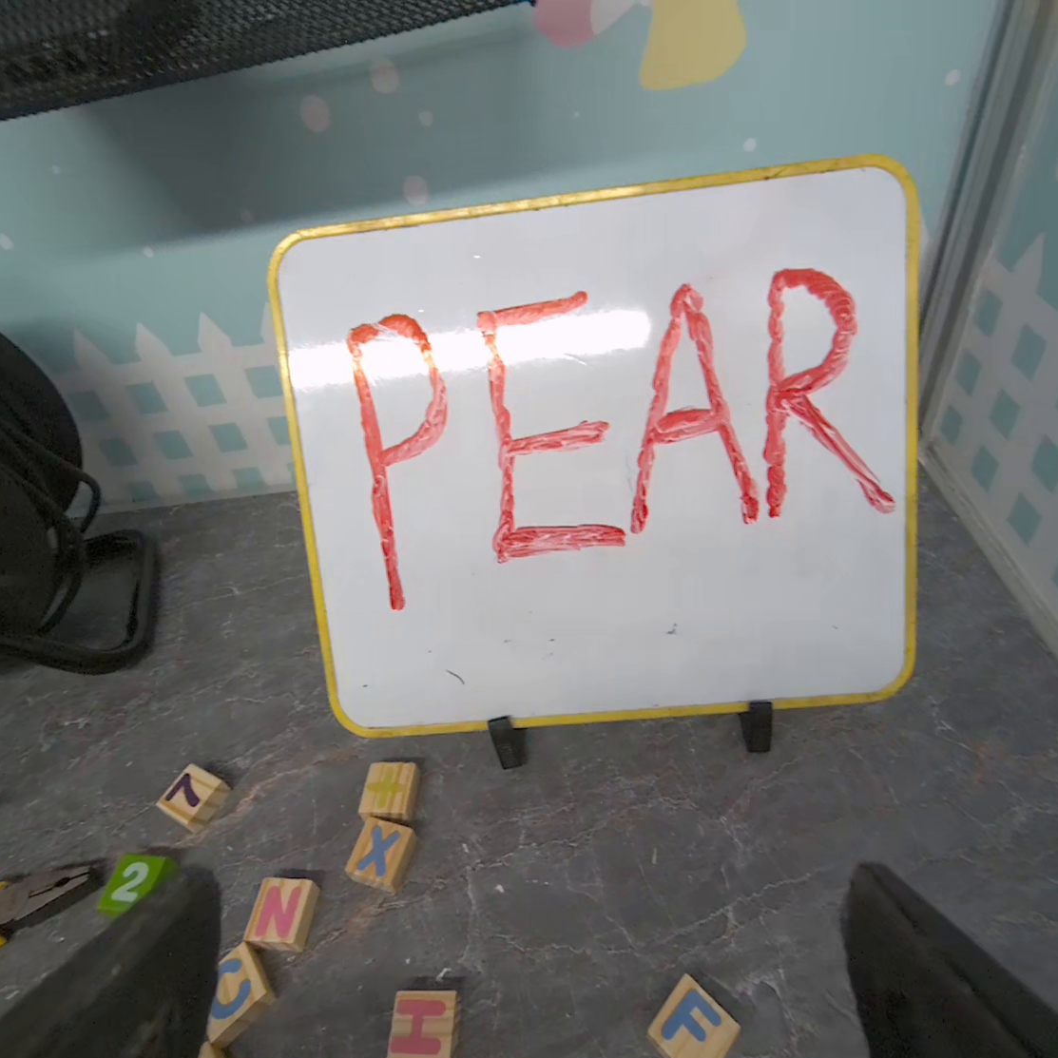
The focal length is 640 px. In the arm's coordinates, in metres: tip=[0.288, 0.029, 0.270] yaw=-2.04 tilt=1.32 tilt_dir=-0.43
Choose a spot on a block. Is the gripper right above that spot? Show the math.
Block: pixel (695, 1031)
Going straight down, the gripper lands: below the picture
Offset right in the picture ≈ 0.039 m
Offset up in the picture ≈ 0.048 m
Picture right, in the arm's axes = (cos(yaw), sin(yaw)) = (cos(-2.04), sin(-2.04)) = (-0.452, -0.892)
Picture up, in the arm's axes = (-sin(yaw), cos(yaw)) = (0.892, -0.452)
Move = offset right · picture right + offset up · picture up = 0.039 · (-0.452, -0.892) + 0.048 · (0.892, -0.452) = (0.025, -0.056) m
Goal = tip + move = (0.288, 0.029) + (0.025, -0.056) = (0.313, -0.027) m
Length of the move = √(0.025² + (-0.056)²) = 0.061 m
Lined up (within 0.02 m)? 0.061 ≥ 0.02, so no
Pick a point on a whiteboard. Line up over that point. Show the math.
Whiteboard: pixel (530, 600)
Going straight down, the gripper lands: below the picture
Offset right in the picture ≈ -0.028 m
Offset up in the picture ≈ 0.234 m
Picture right, in the arm's axes = (cos(yaw), sin(yaw)) = (cos(-2.04), sin(-2.04)) = (-0.452, -0.892)
Picture up, in the arm's axes = (-sin(yaw), cos(yaw)) = (0.892, -0.452)
Move = offset right · picture right + offset up · picture up = -0.028 · (-0.452, -0.892) + 0.234 · (0.892, -0.452) = (0.221, -0.081) m
Goal = tip + move = (0.288, 0.029) + (0.221, -0.081) = (0.509, -0.052) m
Length of the move = √(0.221² + (-0.081)²) = 0.235 m
Lined up already (within 0.02 m)? 0.235 ≥ 0.02, so no
